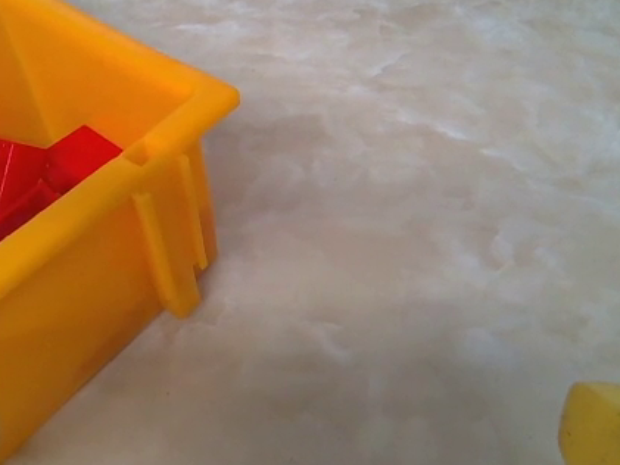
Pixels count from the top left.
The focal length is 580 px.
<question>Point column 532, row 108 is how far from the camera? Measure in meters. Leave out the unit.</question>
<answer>0.277</answer>
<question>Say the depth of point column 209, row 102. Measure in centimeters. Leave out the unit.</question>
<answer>15.7</answer>
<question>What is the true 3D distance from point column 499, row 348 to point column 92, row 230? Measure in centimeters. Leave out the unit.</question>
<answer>13.7</answer>
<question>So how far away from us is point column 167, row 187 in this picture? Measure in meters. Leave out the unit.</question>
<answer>0.151</answer>
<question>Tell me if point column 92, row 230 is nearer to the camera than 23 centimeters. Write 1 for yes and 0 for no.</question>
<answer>1</answer>
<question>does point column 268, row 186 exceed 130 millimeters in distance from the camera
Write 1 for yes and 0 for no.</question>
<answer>1</answer>
